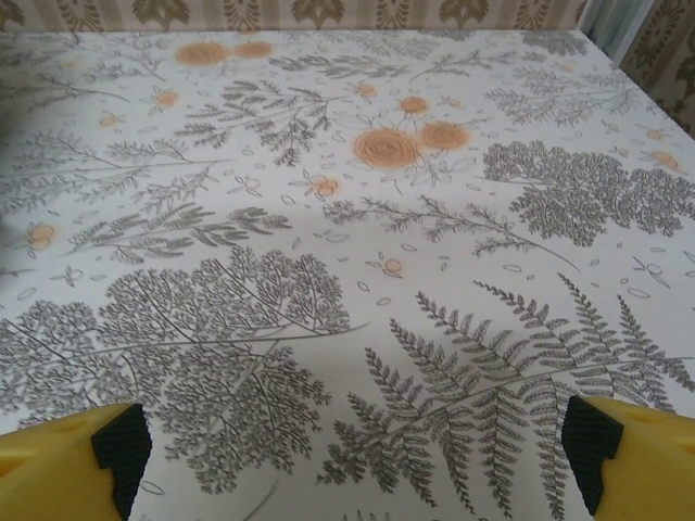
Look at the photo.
| pixel 471,46 depth (from camera) | 36 cm |
| 3D distance between pixel 343,337 and pixel 161,486 | 8 cm |
| pixel 343,337 range from camera | 18 cm |
| pixel 547,434 to pixel 484,183 straight line | 14 cm |
